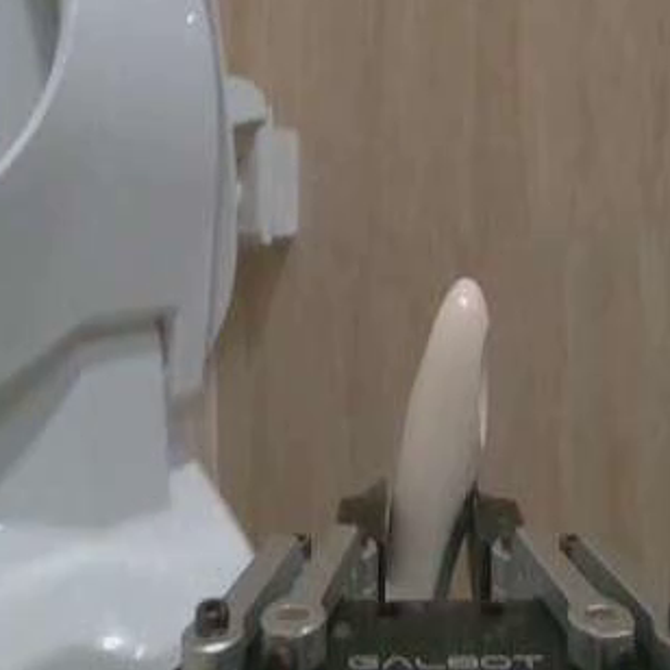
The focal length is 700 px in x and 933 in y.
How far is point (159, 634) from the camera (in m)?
0.353
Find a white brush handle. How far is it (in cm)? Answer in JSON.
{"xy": [444, 420], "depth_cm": 19.6}
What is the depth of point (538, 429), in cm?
61.0
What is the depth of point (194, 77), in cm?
39.4
